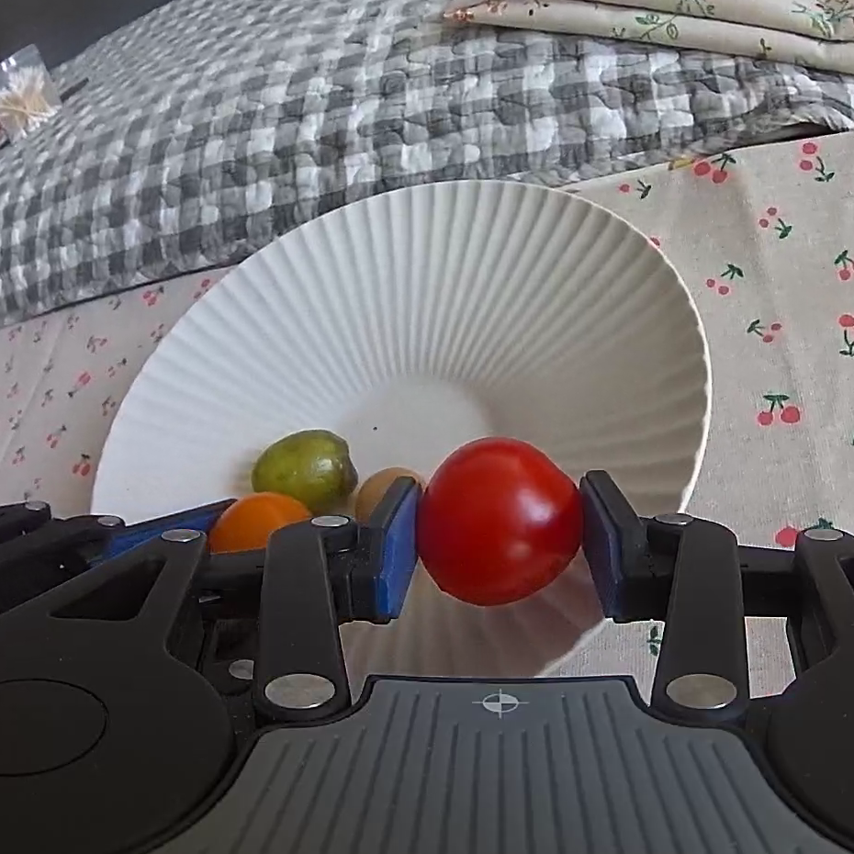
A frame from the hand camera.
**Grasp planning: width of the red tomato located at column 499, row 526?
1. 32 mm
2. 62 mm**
1.

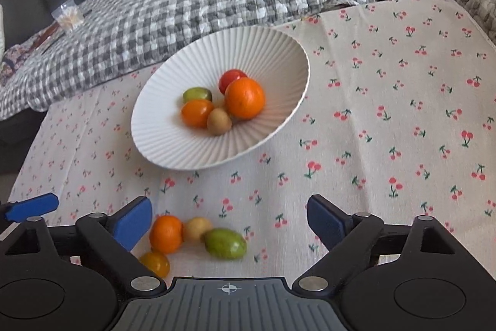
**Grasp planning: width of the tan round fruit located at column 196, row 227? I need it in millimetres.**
25 mm

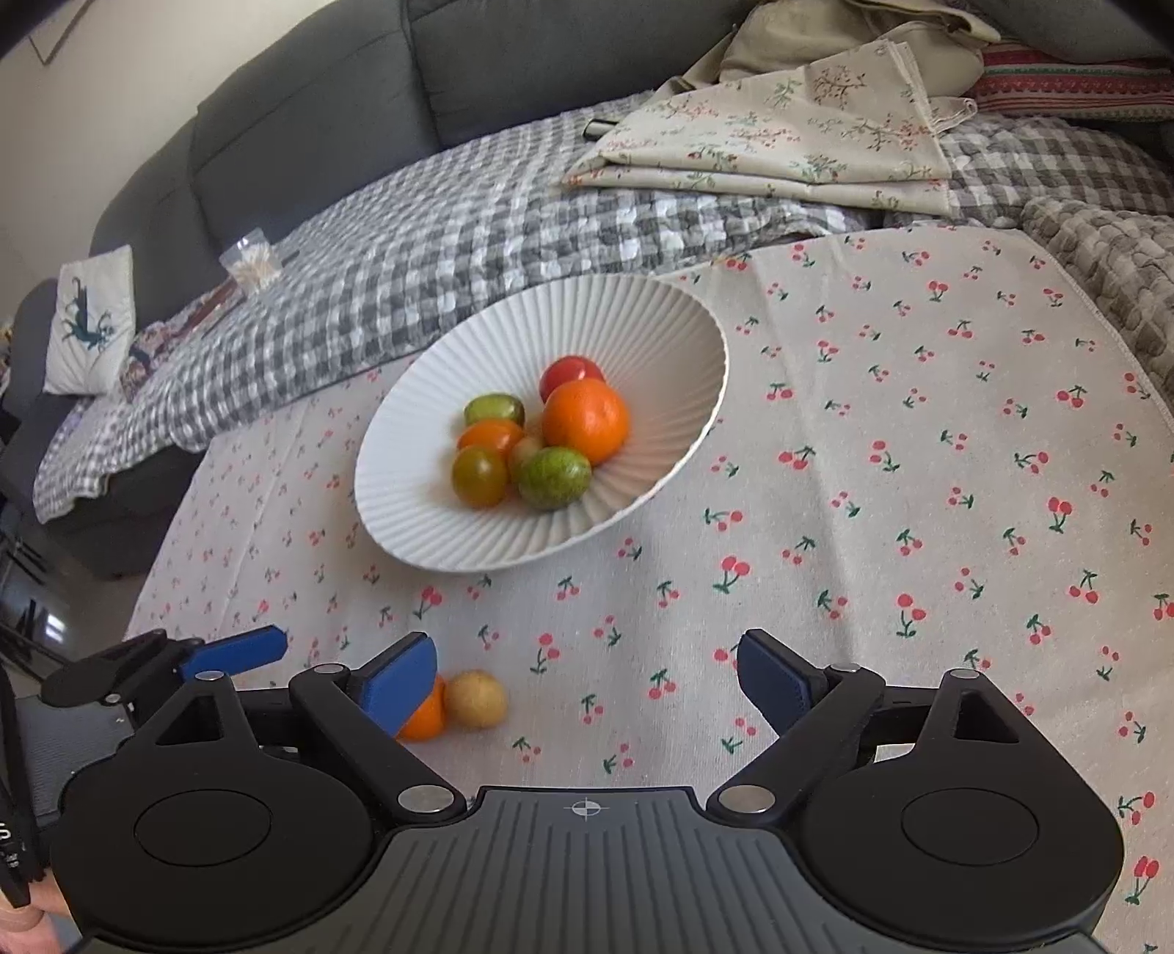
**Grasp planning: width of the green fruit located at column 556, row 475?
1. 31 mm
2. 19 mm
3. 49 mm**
1.

